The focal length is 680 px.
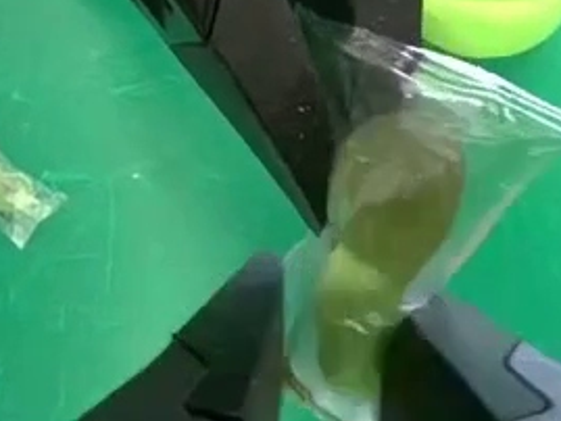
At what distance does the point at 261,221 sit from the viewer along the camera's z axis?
380 millimetres

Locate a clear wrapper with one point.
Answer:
(393,213)

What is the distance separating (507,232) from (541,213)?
21mm

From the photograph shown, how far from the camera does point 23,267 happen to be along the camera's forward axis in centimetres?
38.1

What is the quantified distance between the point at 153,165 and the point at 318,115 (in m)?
0.318

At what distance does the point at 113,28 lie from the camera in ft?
1.403

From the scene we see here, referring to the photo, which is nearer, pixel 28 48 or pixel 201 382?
pixel 201 382

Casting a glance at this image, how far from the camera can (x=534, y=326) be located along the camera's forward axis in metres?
0.352

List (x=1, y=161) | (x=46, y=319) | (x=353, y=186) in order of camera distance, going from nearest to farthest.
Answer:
(x=353, y=186), (x=46, y=319), (x=1, y=161)

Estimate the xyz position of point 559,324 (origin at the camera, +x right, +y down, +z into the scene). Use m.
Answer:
(0.144, 0.058, 0.352)

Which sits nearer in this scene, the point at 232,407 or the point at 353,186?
the point at 232,407

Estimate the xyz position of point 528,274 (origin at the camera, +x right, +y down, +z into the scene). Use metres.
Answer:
(0.132, 0.033, 0.361)

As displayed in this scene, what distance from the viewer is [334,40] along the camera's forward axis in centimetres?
8.3

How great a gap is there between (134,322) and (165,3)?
0.980ft

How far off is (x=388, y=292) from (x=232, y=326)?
0.83 inches

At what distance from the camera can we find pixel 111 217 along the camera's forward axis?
1.269ft

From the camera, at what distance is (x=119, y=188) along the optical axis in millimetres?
392

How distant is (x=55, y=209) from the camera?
39.0cm
